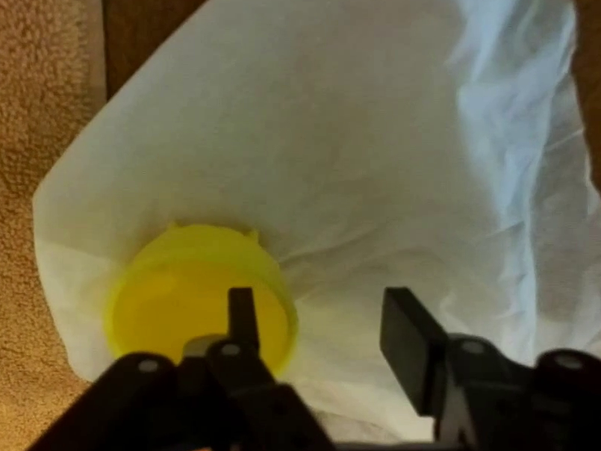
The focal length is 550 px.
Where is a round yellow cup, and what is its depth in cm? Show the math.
Location: (166, 306)
Endpoints: (112, 286), (293, 304)
Size in the image = √((293 - 112)² + (304 - 286)²) = 182 px
Actual size ≈ 5.5 cm
Depth = focal length × actual size / size in the image = 550 × 5.5 / 182 = 16.6 cm
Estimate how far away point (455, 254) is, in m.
0.168
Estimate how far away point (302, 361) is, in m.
0.192
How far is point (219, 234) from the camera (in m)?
0.171
